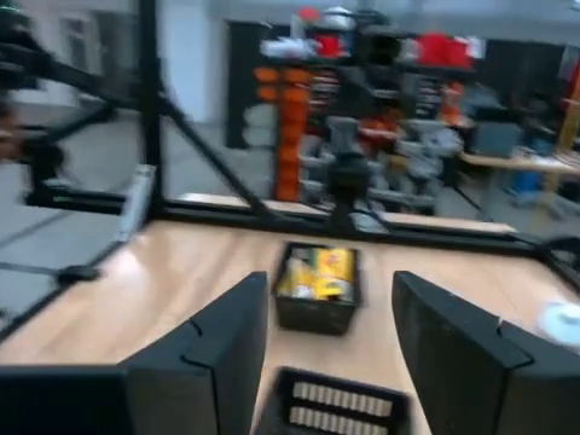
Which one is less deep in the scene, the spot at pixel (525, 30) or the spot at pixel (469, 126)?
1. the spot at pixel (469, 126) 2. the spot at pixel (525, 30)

1

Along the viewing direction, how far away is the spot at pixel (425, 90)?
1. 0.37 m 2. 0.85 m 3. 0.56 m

3

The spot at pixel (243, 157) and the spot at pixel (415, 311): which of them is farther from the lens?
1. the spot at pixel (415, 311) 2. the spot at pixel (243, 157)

2

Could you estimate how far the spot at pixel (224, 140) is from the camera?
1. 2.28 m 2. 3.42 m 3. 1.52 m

2

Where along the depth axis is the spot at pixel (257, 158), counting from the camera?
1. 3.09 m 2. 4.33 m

1

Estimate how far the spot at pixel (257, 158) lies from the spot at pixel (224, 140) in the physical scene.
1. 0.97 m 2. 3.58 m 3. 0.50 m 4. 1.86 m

3

